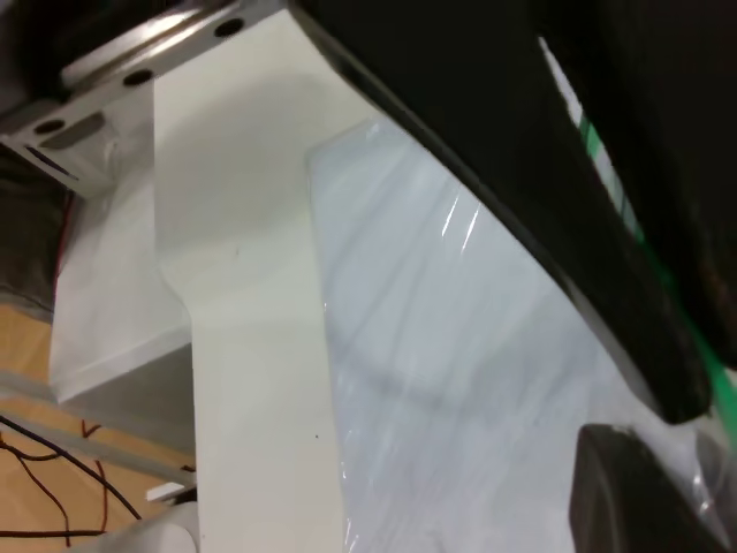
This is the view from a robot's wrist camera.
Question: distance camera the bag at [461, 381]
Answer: Estimated at 291 mm.

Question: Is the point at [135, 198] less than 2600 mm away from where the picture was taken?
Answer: Yes.

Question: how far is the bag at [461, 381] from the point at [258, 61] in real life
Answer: Straight line: 270 mm.

